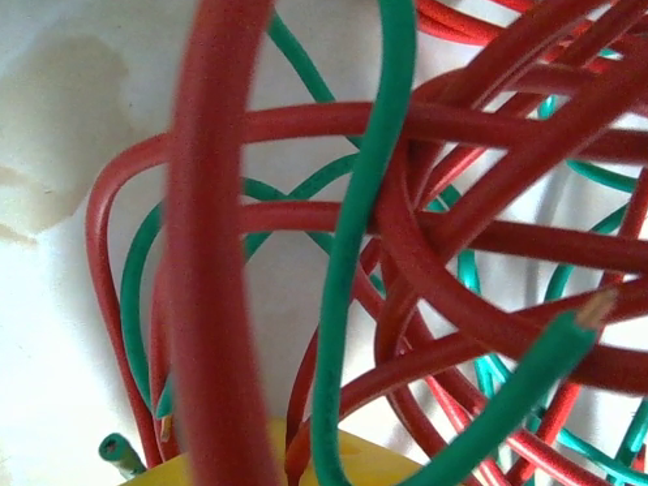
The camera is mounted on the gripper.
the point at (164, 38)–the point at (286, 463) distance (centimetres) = 7.7
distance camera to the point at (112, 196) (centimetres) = 8.7
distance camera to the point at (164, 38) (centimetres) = 9.5
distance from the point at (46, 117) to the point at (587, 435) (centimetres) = 12.9
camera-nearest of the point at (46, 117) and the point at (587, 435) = point at (46, 117)
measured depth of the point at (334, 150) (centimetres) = 10.3
